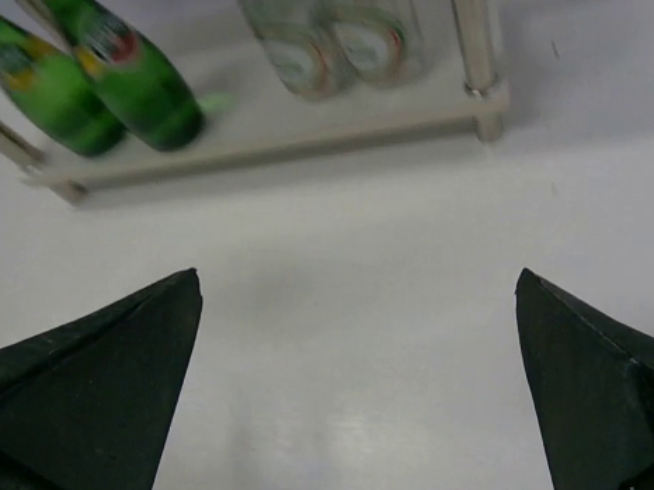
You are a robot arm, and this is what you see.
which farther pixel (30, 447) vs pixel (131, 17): Pixel (131, 17)
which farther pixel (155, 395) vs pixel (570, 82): Pixel (570, 82)
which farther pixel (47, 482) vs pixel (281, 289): Pixel (281, 289)
